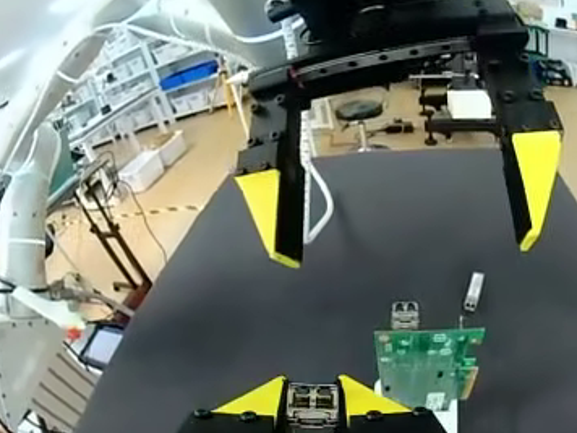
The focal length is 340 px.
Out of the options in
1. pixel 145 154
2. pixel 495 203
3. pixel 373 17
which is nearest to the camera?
pixel 373 17

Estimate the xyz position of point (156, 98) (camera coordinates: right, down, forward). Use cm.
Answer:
(-188.9, -170.8, 442.9)

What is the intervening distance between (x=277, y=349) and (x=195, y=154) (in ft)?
10.388

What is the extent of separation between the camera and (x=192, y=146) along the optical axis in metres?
3.557

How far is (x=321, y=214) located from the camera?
1.795ft

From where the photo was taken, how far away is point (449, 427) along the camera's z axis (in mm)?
232

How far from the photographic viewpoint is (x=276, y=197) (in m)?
0.132

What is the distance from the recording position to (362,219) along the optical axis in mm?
507

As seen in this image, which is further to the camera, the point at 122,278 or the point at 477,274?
the point at 122,278

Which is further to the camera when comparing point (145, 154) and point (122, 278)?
point (145, 154)

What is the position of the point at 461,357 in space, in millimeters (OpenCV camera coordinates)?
(106, 86, 180)

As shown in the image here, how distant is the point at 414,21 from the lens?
126 millimetres

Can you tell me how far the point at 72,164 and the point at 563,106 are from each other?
3718mm

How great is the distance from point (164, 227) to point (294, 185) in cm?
231.9

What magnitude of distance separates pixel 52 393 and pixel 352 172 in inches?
30.27

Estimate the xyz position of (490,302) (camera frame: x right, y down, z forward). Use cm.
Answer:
(22.5, 9.2, 32.7)

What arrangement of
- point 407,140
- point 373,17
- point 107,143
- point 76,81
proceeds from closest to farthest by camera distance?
point 373,17, point 76,81, point 407,140, point 107,143

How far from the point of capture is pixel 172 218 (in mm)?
2364

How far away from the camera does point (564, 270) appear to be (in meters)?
0.320

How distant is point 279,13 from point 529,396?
1.228 ft

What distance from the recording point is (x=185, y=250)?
571mm

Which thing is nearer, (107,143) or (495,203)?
(495,203)

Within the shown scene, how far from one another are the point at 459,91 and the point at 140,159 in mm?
2819
